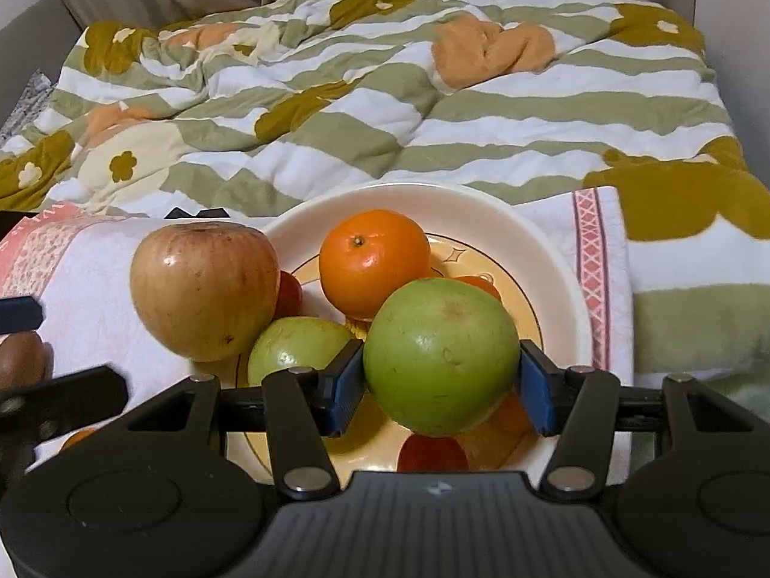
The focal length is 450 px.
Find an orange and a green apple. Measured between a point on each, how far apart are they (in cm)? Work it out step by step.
Orange: pixel (375, 261), depth ≈ 21.0 cm
Green apple: pixel (440, 353), depth ≈ 11.3 cm
Offset across the image ≈ 3.6 cm
Depth offset = 21.0 - 11.3 = 9.7 cm
Straight-line distance = √(offset across the image² + depth offset²) = √(3.6² + 9.7²) = 10.3 cm
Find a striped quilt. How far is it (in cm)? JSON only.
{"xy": [431, 99], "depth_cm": 69.6}
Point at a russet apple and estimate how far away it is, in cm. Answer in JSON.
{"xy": [203, 287], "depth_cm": 16.4}
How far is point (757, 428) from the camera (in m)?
0.060
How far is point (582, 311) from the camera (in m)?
0.193
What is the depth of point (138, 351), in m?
0.250
